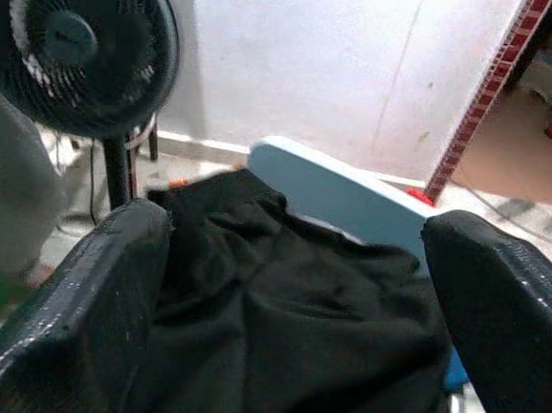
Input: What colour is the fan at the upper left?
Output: Black
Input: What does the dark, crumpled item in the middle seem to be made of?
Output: Fabric
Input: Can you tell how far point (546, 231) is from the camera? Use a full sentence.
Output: Along the camera's viewing axis, point (546, 231) is 1471 millimetres out.
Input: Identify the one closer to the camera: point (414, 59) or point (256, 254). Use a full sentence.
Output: Measured from the camera, the closer of point (414, 59) and point (256, 254) is point (256, 254).
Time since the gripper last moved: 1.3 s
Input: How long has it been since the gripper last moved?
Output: 1.3 s
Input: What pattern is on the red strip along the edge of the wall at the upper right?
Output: Small tiles with pale lines
